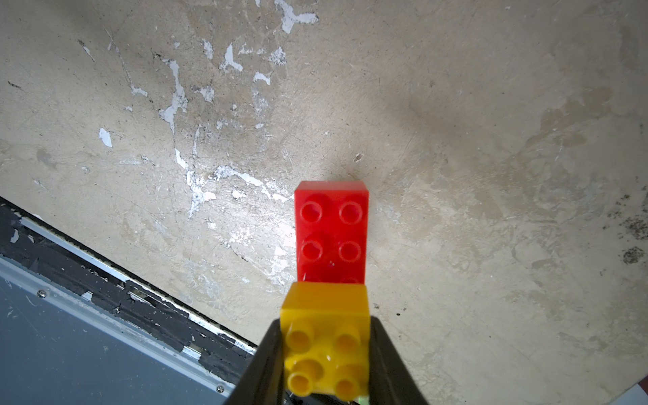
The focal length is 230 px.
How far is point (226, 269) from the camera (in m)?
0.264
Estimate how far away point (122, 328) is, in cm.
28.9
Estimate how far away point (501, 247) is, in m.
0.240
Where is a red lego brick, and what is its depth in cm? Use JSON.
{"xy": [331, 204], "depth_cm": 10.2}
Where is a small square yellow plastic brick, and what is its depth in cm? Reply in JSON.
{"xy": [325, 309], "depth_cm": 8.0}
